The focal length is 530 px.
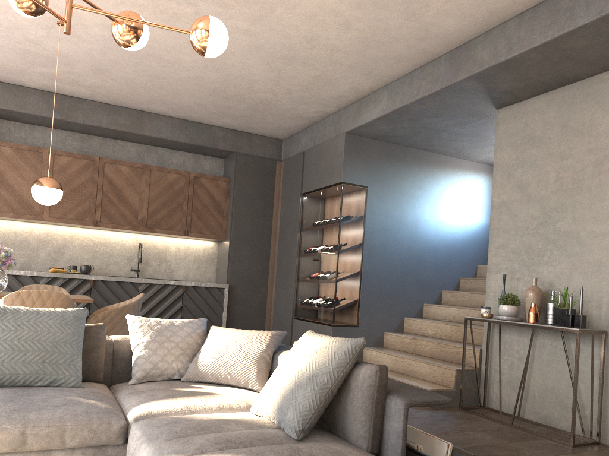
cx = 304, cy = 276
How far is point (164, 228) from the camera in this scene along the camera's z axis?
685 centimetres

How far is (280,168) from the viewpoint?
741 cm

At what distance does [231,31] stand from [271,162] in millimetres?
3041

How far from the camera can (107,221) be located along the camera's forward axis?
6543 millimetres

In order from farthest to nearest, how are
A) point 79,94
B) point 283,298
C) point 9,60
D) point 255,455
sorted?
point 283,298
point 79,94
point 9,60
point 255,455

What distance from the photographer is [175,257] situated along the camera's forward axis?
286 inches

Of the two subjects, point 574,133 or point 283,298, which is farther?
point 283,298

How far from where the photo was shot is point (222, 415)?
7.83ft

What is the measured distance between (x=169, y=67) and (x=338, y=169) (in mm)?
2078

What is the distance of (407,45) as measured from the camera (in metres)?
4.39

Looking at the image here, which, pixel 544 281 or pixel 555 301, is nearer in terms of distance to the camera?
pixel 555 301

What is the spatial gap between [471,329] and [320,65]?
2.79m

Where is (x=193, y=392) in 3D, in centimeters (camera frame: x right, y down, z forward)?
(-59, 62, 279)

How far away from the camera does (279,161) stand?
7400mm

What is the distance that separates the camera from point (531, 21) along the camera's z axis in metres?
3.68

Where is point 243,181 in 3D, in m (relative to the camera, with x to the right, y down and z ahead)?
(-0.83, -1.29, 7.17)

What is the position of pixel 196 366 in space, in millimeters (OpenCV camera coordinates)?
(-626, 523, 3047)

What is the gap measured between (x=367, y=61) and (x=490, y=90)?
112 centimetres

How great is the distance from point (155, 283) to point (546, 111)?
4692mm

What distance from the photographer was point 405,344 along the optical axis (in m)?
5.81

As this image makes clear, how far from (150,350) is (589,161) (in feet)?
11.4

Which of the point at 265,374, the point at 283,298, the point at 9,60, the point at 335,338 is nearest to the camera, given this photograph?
the point at 335,338
